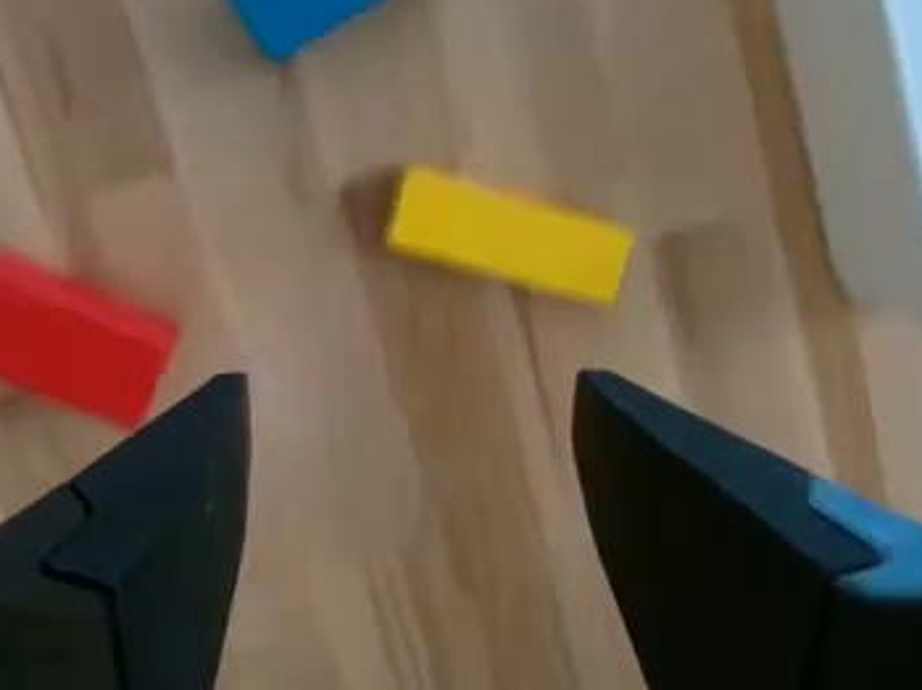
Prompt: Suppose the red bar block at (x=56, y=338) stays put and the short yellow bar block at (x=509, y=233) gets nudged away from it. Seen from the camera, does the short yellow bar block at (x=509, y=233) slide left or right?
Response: Right.

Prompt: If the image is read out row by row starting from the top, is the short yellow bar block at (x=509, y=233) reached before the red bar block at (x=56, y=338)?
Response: Yes.

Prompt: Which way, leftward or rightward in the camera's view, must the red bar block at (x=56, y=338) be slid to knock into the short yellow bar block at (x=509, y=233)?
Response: Rightward.

